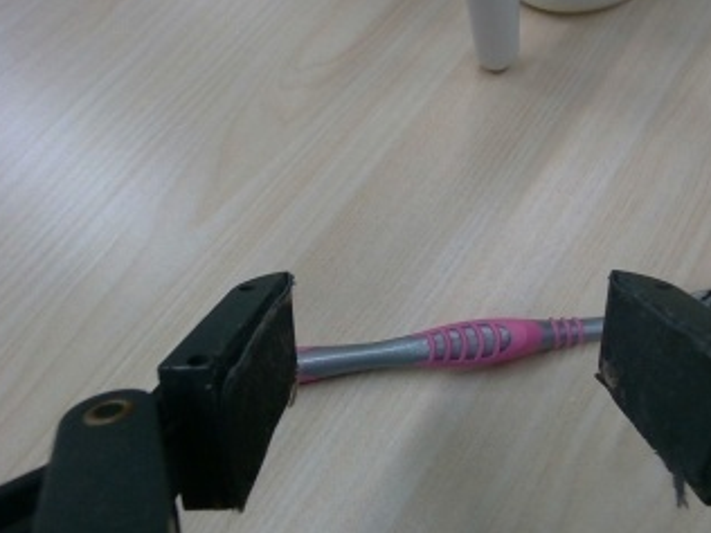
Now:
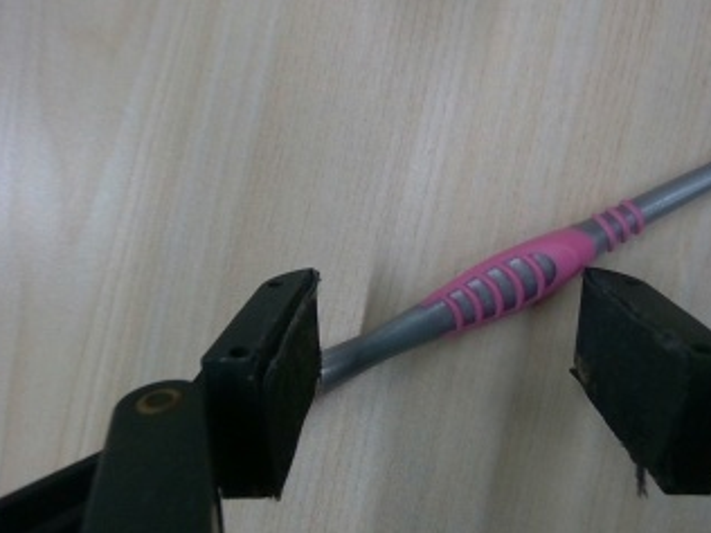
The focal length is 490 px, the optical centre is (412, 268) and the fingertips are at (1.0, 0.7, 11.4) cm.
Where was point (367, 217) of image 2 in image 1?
[399, 274]
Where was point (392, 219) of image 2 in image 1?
[416, 281]
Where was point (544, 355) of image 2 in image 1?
[484, 412]
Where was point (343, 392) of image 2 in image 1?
[326, 396]
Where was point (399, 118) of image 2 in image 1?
[446, 220]
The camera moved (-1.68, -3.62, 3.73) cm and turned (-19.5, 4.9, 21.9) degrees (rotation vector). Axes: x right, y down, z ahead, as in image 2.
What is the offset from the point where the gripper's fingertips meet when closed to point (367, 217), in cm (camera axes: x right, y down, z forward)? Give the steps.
In image 1: (399, 274)
Lens distortion: small
Without the rotation = (399, 274) rotated by (19.5, -4.9, -21.9) degrees = (326, 118)
Parallax in y = 118 - 217 = -99 px
Pixels from centre = 118 - 268 = -150 px
Depth = (focal length * move down - pixels from centre * move ahead) / parallax = (490 * (-3.62) - (-150) * 3.73) / (-99) = (-1773.8 - (-559.5)) / (-99) = -1214.3 / (-99) = 12.3 cm
Right of the camera = (x - centre x) * depth / focal length = (367 - 412) * 12.3 / 490 = -1.1 cm
Down from the camera = (y - centre y) * depth / focal length = (217 - 268) * 12.3 / 490 = -1.3 cm
Offset = (right, down, depth) - fingertips = (-1.1, -1.3, 12.3) - (1.0, 0.7, 11.4) = (-2.1, -2.0, 0.9) cm
Between the fingers? maybe
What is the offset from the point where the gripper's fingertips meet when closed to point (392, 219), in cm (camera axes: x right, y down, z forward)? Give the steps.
In image 1: (416, 281)
Lens distortion: small
Without the rotation = (416, 281) rotated by (19.5, -4.9, -21.9) degrees = (346, 119)
Parallax in y = 119 - 219 = -100 px
Pixels from centre = 119 - 268 = -149 px
Depth = (focal length * move down - pixels from centre * move ahead) / parallax = (490 * (-3.62) - (-149) * 3.73) / (-100) = (-1773.8 - (-555.77)) / (-100) = -1218.03 / (-100) = 12.2 cm
Right of the camera = (x - centre x) * depth / focal length = (392 - 412) * 12.2 / 490 = -0.5 cm
Down from the camera = (y - centre y) * depth / focal length = (219 - 268) * 12.2 / 490 = -1.2 cm
Offset = (right, down, depth) - fingertips = (-0.5, -1.2, 12.2) - (1.0, 0.7, 11.4) = (-1.5, -1.9, 0.8) cm
Between the fingers? maybe
